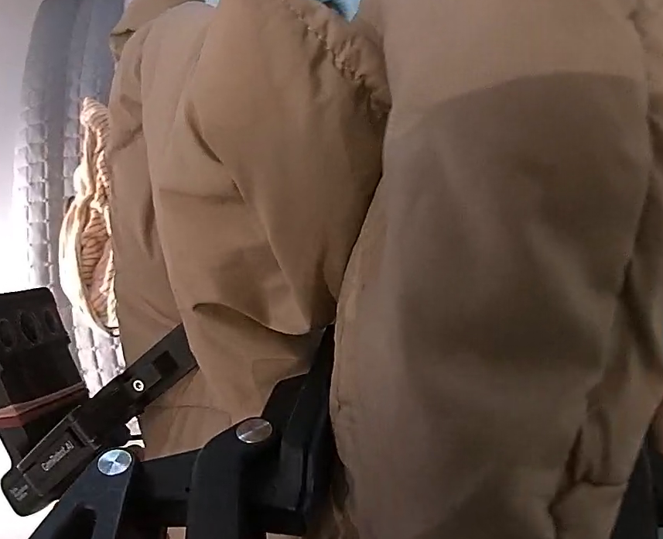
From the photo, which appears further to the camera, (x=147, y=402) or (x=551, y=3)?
(x=147, y=402)

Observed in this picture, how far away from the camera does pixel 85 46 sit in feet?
4.95

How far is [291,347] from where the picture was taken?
0.11 metres

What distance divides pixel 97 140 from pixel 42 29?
0.83 m

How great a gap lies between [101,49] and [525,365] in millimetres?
1888

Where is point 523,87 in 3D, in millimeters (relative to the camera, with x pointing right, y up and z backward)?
(26, 25, -58)

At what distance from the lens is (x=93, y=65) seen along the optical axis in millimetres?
1496

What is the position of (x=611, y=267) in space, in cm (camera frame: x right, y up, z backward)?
(3.7, 0.0, -5.5)

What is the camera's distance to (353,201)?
9.2 cm

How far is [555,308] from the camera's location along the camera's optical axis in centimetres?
5.9

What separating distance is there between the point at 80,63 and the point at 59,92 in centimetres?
13.5

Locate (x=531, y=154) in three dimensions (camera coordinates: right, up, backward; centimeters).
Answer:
(2.6, 1.5, -5.8)

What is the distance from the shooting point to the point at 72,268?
120.4cm

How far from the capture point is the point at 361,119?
88 mm

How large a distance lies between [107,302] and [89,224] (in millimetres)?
217

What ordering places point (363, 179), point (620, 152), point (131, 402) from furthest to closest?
point (131, 402) > point (363, 179) > point (620, 152)

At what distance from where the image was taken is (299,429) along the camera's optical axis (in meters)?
0.08

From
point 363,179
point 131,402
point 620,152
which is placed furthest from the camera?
point 131,402

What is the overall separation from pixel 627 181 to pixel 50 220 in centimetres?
171.1

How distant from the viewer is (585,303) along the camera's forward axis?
5.7 cm

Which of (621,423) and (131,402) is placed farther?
(131,402)

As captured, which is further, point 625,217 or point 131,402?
point 131,402
